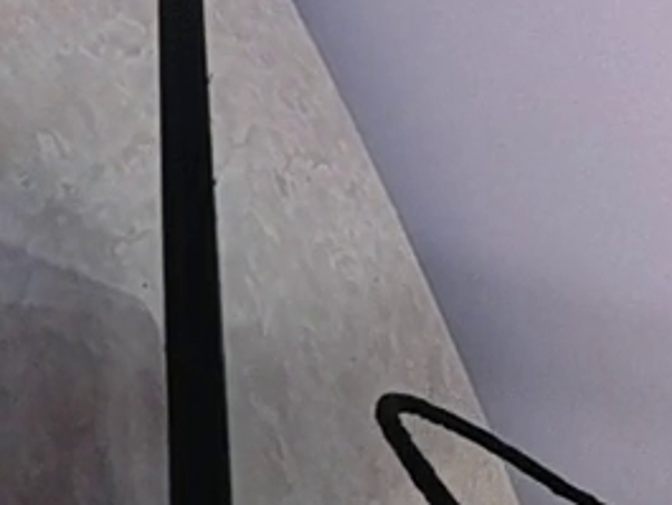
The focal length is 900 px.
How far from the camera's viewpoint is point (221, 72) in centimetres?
62.8

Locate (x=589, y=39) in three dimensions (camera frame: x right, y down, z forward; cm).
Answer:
(22.6, -19.0, 76.4)

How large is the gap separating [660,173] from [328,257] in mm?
314

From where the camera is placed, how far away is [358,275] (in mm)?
672

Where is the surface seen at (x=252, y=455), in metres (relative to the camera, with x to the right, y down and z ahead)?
(-0.044, 0.109, 0.471)

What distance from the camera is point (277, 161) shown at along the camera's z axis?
0.641 metres

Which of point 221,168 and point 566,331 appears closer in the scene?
point 221,168

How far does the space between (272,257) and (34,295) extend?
0.213m

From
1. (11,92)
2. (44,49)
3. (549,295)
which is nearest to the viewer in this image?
(11,92)

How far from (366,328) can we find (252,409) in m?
0.174

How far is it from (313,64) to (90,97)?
32.5cm

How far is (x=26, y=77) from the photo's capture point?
1.460 feet

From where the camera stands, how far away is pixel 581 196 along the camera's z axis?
30.68 inches

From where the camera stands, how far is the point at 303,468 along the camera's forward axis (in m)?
0.505

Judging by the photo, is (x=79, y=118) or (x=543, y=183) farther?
(x=543, y=183)

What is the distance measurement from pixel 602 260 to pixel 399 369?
23.5 centimetres

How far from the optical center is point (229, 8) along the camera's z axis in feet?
2.247

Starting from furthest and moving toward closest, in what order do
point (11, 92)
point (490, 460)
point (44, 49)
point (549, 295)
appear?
point (549, 295) > point (490, 460) > point (44, 49) > point (11, 92)

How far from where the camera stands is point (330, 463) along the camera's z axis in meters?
0.534

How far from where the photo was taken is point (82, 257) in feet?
1.389

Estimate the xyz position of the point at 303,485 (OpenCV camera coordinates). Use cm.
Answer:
(-1.8, 13.2, 49.7)

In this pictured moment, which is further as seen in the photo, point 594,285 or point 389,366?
point 594,285

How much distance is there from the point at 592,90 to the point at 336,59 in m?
0.254
